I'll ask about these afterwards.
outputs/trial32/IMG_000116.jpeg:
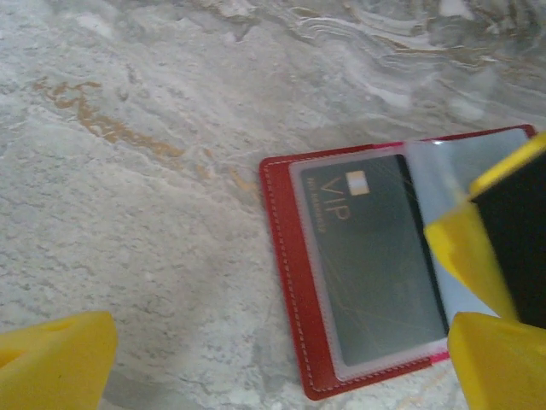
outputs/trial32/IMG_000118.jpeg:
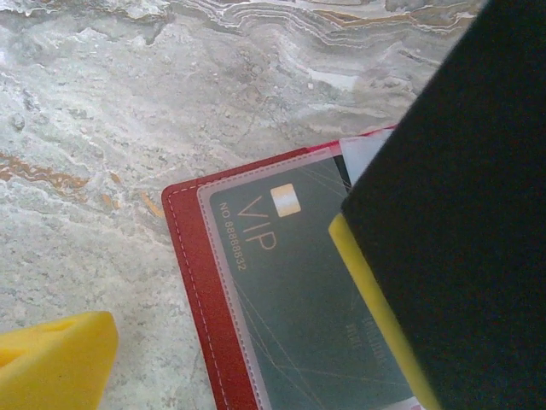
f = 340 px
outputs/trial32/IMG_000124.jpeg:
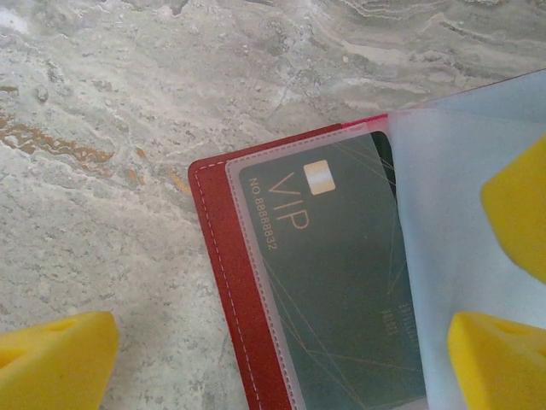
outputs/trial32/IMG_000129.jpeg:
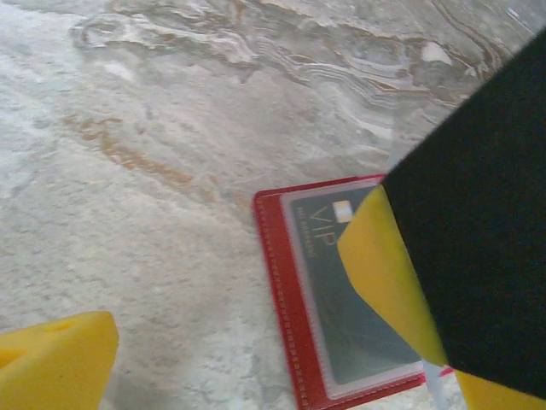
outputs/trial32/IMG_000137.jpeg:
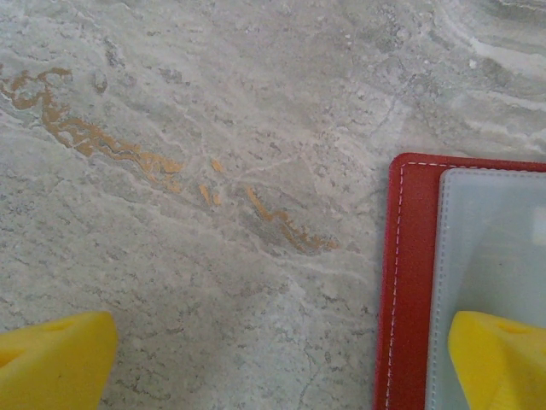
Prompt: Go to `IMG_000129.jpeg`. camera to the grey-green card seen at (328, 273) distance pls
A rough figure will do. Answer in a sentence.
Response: From where the picture was taken, the grey-green card seen at (328, 273) is about 159 millimetres away.

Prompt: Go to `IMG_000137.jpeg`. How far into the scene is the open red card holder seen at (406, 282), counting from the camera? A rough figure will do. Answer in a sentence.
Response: Along the camera's viewing axis, the open red card holder seen at (406, 282) is 99 millimetres out.

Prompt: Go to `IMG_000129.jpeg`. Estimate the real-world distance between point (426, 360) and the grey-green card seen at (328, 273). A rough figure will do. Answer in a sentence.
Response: The actual distance between point (426, 360) and the grey-green card seen at (328, 273) is close to 96 millimetres.

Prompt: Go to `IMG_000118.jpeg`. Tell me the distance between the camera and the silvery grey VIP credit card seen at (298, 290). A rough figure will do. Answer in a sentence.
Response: The silvery grey VIP credit card seen at (298, 290) has a depth from the camera of 118 millimetres.

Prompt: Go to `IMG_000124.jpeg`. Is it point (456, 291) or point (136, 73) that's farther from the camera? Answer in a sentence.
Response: Seen from the camera, of point (456, 291) and point (136, 73) the further one is point (136, 73).

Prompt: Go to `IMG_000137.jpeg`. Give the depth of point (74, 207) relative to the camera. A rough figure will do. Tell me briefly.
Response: Point (74, 207) sits 106 millimetres from the camera.

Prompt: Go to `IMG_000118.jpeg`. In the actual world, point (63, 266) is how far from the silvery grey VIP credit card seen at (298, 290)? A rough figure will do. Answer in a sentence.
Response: A straight line from point (63, 266) to the silvery grey VIP credit card seen at (298, 290) would be 87 millimetres long.

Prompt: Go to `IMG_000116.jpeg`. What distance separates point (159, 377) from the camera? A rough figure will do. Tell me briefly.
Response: Measured from the camera, point (159, 377) is 132 millimetres away.

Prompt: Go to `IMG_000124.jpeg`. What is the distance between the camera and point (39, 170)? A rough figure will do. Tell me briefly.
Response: Point (39, 170) has a depth from the camera of 123 millimetres.

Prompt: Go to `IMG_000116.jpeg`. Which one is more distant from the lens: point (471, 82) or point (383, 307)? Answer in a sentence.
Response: Of point (471, 82) and point (383, 307), the one sitting further away is point (471, 82).

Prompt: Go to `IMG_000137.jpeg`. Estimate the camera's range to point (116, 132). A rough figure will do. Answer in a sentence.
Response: The estimated depth of point (116, 132) from the camera is 107 millimetres.

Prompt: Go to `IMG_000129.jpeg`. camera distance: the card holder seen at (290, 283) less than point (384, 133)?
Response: yes

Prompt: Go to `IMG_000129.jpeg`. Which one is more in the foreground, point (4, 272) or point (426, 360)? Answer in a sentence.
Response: Out of point (4, 272) and point (426, 360), closest to the camera is point (426, 360).

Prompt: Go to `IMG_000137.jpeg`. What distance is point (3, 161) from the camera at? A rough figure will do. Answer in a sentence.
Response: Relative to the camera, point (3, 161) sits at a depth of 107 millimetres.

